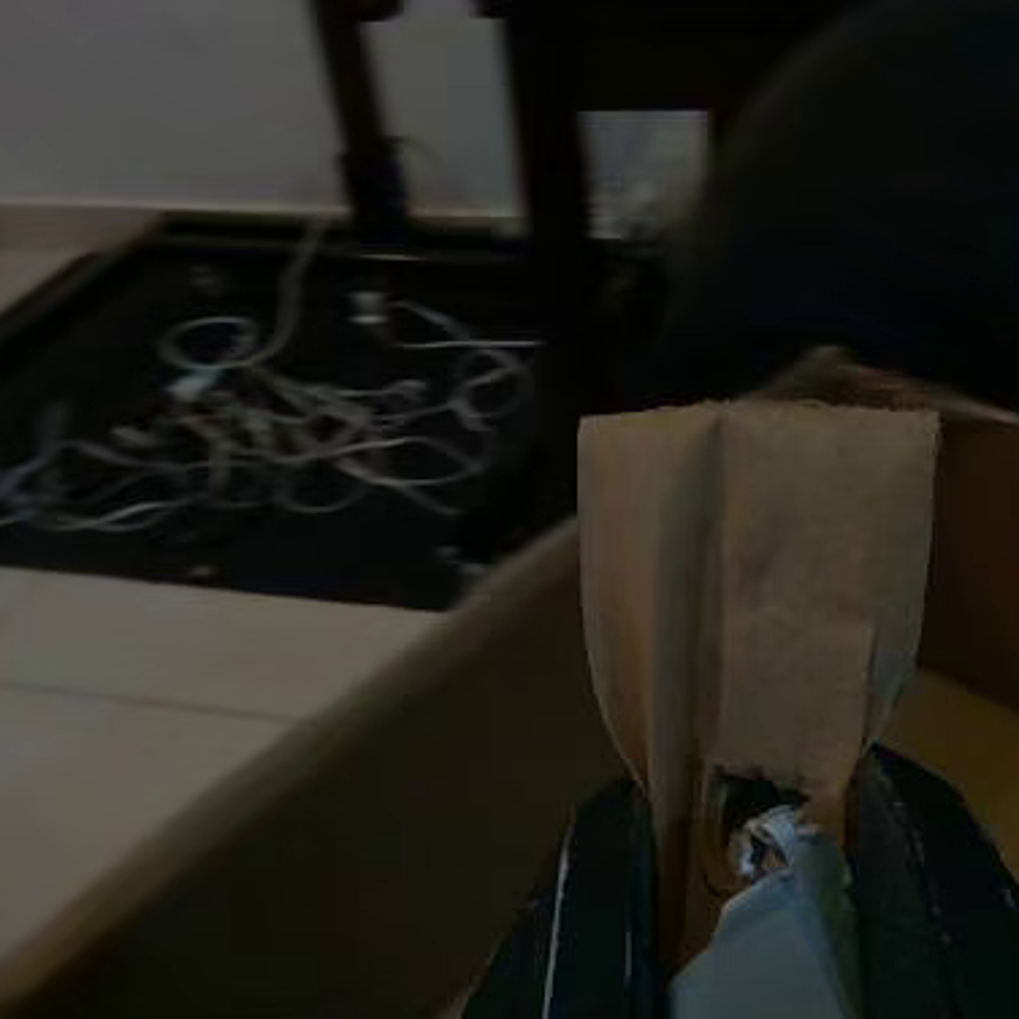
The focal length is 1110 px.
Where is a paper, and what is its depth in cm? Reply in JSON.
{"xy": [752, 608], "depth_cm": 10.5}
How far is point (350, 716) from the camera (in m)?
0.37
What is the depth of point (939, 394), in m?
0.50
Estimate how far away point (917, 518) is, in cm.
10.6
